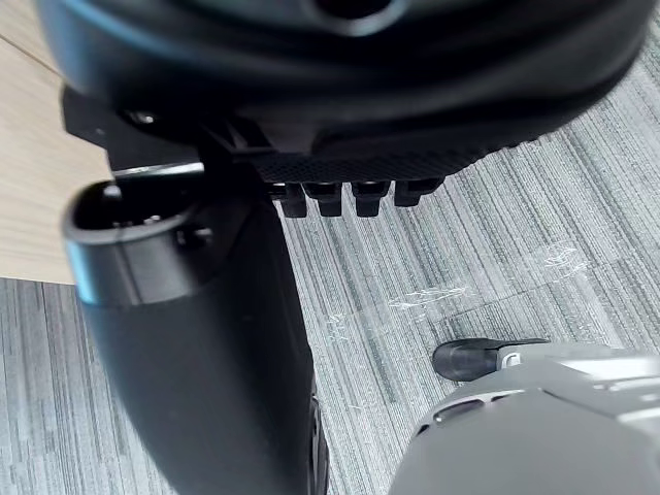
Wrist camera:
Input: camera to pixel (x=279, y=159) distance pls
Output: 2.5 inches.
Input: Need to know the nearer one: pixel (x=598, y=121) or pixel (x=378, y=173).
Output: Pixel (x=378, y=173).
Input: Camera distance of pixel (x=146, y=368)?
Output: 1.9 inches.
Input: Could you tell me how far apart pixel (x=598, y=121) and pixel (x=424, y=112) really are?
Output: 28.0 inches.
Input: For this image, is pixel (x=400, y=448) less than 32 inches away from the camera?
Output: Yes.
